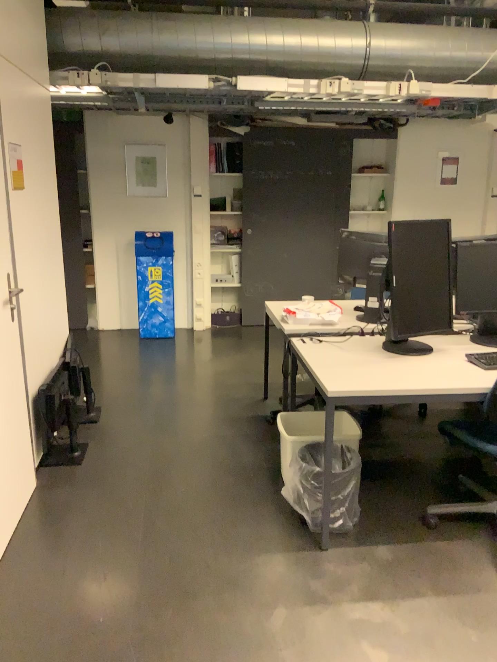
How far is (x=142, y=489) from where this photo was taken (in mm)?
2844

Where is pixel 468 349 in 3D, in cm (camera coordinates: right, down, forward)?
(110, 13, 273)

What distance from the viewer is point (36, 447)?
2824 millimetres

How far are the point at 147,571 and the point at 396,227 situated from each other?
186cm

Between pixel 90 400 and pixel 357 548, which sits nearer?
pixel 357 548

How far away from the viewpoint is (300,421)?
9.58 feet

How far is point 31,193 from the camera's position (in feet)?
9.04

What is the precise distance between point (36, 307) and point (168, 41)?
2099mm

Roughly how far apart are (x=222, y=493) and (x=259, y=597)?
0.75 meters

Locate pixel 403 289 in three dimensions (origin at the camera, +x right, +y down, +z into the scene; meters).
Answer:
(0.74, -0.16, 2.60)

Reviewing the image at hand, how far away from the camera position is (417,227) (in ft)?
8.48

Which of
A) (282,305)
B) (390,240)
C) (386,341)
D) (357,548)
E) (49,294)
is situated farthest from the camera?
(282,305)

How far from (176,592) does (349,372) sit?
45.1 inches

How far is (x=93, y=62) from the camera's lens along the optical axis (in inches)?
144

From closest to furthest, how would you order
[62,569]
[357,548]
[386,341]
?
1. [62,569]
2. [357,548]
3. [386,341]

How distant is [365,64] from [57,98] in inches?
84.0

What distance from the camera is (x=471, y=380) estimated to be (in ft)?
7.82

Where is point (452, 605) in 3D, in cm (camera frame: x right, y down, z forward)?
(77, 106, 207)

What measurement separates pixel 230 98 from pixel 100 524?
313cm

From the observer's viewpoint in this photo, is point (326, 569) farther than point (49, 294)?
No

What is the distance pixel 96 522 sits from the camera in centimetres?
255

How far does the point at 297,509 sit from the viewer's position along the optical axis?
2.56 m

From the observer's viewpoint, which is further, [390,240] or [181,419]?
[181,419]
